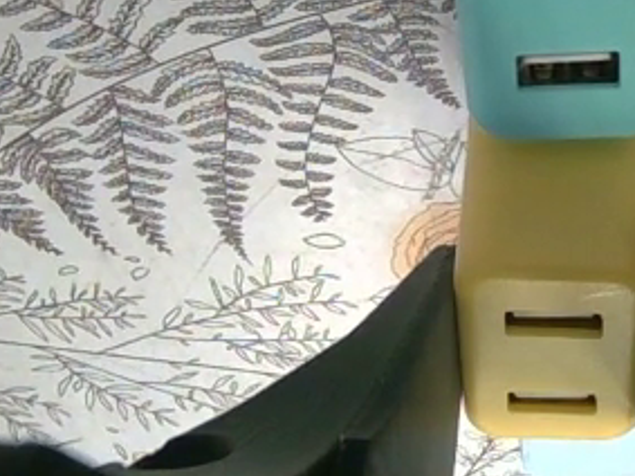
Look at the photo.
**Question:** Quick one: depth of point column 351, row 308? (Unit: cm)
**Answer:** The depth is 24.8 centimetres.

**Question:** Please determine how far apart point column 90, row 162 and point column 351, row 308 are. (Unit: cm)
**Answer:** I'd say 6.9 centimetres.

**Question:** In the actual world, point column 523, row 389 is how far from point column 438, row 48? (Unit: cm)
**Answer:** Looks like 8.8 centimetres.

